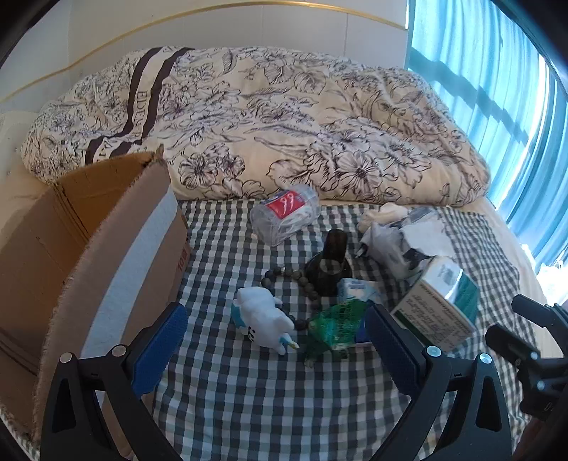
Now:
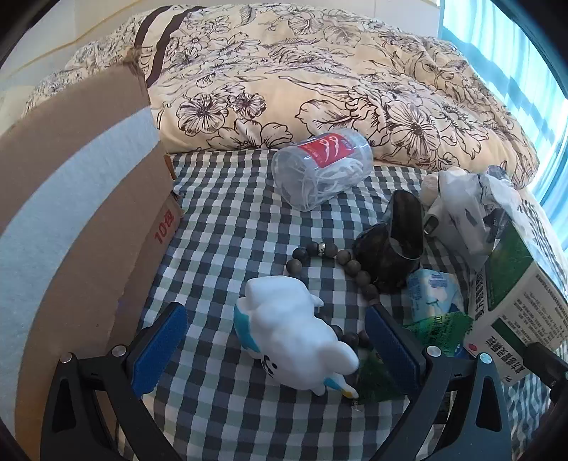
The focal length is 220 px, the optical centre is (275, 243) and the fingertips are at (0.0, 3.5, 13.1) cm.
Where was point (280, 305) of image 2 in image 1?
[255, 300]
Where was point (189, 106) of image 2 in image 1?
[187, 164]
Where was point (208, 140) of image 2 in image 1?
[203, 193]
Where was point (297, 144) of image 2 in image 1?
[265, 202]
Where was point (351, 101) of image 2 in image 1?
[308, 158]
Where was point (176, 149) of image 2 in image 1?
[179, 197]
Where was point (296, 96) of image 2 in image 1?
[266, 157]
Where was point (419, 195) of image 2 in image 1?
[358, 226]
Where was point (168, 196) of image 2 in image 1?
[185, 242]
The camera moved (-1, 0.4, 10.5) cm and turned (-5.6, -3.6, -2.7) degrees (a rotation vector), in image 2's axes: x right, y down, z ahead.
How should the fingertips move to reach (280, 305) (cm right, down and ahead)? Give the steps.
In image 1: (255, 300)
Lens distortion: small
With the camera's turn undone = (255, 300) rotated by (5.6, 3.6, 2.7) degrees = (267, 277)
Disparity in y = 277 − 305 = -28 px
Pixels from centre = 277 − 243 = 34 px
Depth = (focal length × move down − pixels from centre × move ahead) ÷ disparity = (220 × 0.4 − 34 × 10.5) ÷ (-28) = (88 − 357) ÷ (-28) = -269 ÷ (-28) = 9.6 cm
Right of the camera = (x − centre x) × depth ÷ focal length = (280 − 275) × 9.6 ÷ 220 = 0.2 cm
Down from the camera = (y − centre y) × depth ÷ focal length = (305 − 243) × 9.6 ÷ 220 = 2.7 cm
From the fingertips = (right, down, depth) − fingertips = (0.2, 2.7, 9.6) − (0.0, 3.5, 13.1) = (0.2, -0.8, -3.5) cm
Would closing now pinch that exact spot? maybe
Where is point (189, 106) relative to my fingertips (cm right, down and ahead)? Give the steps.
In image 1: (187, 164)
Lens distortion: too large to triangulate
Depth by eye ≈ 22.9 cm
Right of the camera ≈ -11.1 cm
Down from the camera ≈ -17.9 cm
From the fingertips = (right, down, depth) − fingertips = (-11.1, -17.9, 22.9) − (0.0, 3.5, 13.1) = (-11.1, -21.4, 9.8) cm
Would closing now pinch that exact spot? no
